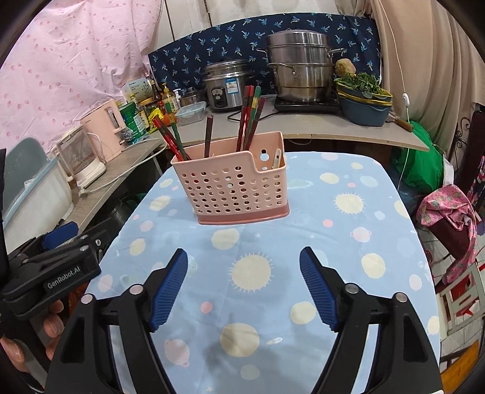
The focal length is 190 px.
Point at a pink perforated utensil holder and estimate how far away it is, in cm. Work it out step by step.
Pixel: (231, 186)
Endpoints: (184, 188), (285, 173)
Size in the image = sqrt((285 - 184)**2 + (188 - 173)**2) = 102 px
Actual size ~ 17.8 cm
Distance from the camera = focal length * actual size / size in the image = 190 * 17.8 / 102 = 33.2 cm
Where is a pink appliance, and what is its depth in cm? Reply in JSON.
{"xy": [105, 122], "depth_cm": 57.0}
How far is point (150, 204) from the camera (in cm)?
47.1
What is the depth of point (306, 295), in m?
0.232
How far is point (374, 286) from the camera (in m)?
0.210
